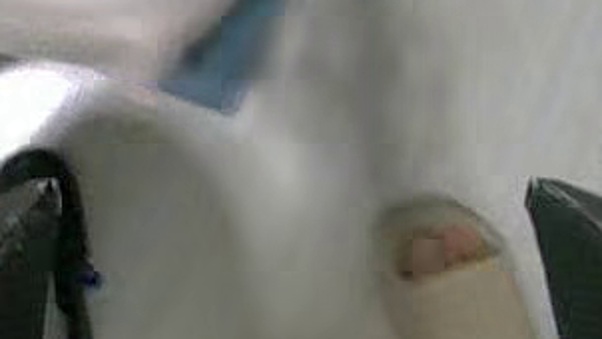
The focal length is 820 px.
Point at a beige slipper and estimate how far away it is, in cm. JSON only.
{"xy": [463, 322], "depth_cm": 70.0}
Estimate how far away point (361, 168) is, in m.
0.729
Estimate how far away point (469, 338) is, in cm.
69.5
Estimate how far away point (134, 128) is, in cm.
69.7
